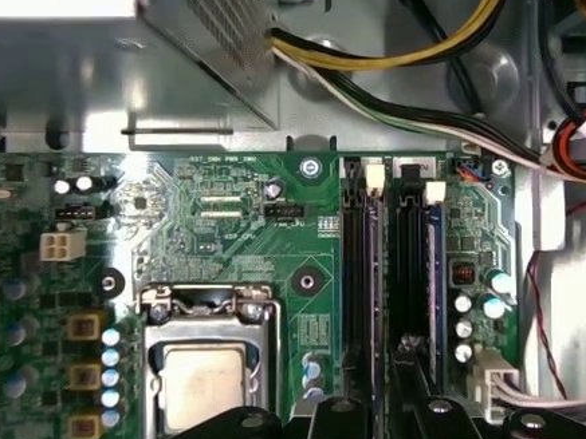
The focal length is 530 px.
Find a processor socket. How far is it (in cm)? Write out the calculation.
Location: (211, 335)
Edge pixels: (144, 365), (280, 362)
Span in the image = √((280 − 144)² + (365 − 362)²) = 136 px
Actual span ≈ 5.0 cm
Depth = focal length × actual span / span in the image = 530 × 5.0 / 136 = 19.5 cm
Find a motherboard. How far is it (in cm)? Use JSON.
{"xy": [115, 299], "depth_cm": 20.0}
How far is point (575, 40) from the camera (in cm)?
21.3
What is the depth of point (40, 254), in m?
0.198
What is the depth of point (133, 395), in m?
0.196
